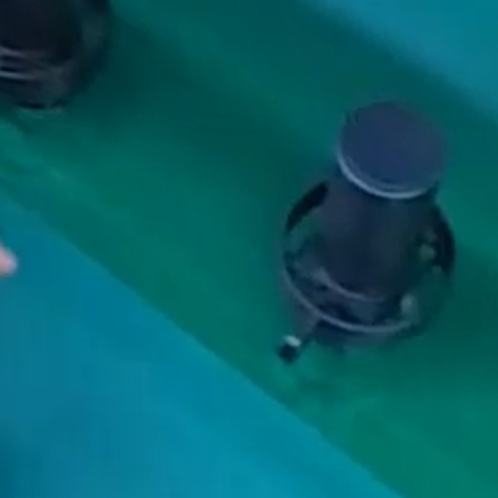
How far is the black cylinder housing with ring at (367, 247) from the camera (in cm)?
67.8
